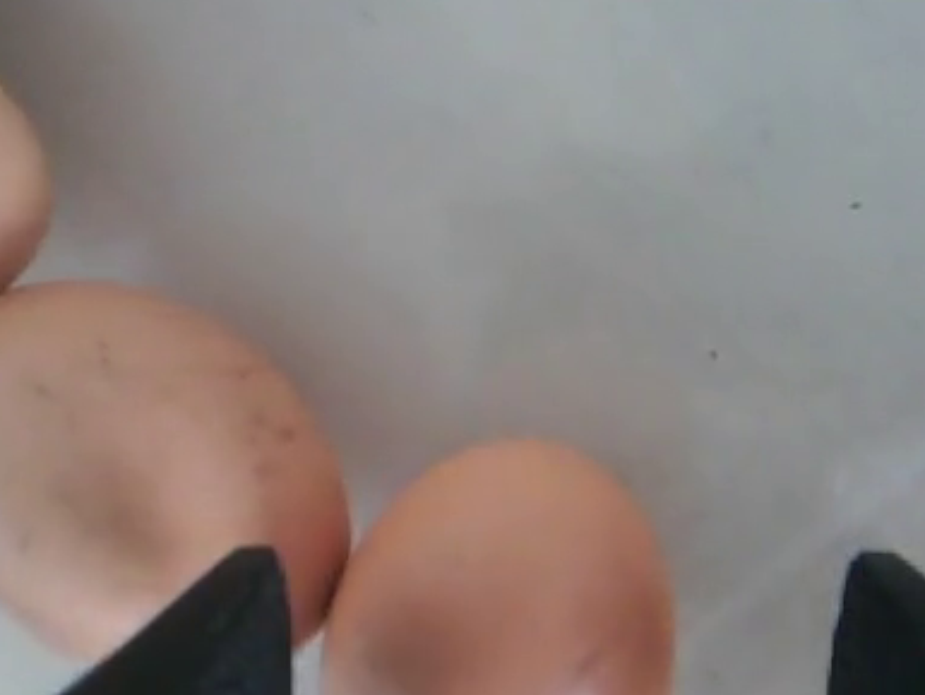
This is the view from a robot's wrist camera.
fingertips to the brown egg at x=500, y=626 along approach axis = 0.007 meters
